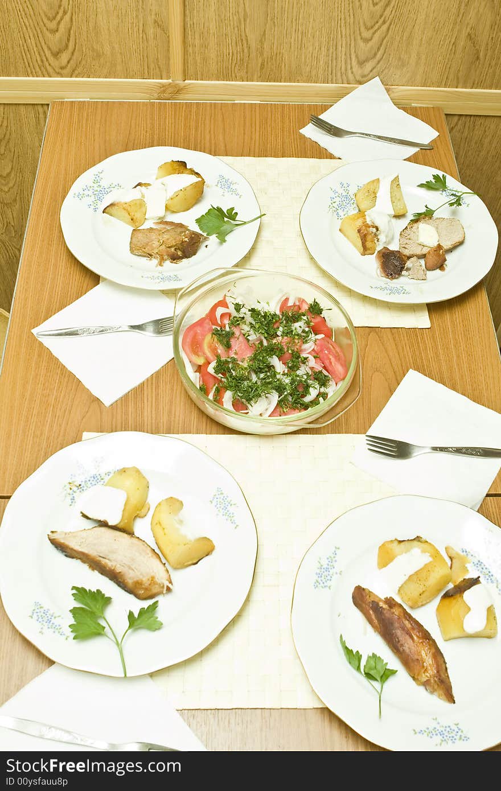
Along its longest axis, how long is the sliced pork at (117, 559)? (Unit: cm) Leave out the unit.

12.4

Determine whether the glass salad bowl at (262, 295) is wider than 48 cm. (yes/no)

No.

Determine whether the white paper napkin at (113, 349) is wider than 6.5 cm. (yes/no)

Yes.

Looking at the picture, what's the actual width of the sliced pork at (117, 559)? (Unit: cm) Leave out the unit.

4.7

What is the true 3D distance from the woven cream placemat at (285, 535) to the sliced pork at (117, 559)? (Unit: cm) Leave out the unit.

17.1

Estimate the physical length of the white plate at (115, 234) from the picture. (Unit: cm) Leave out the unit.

23.9

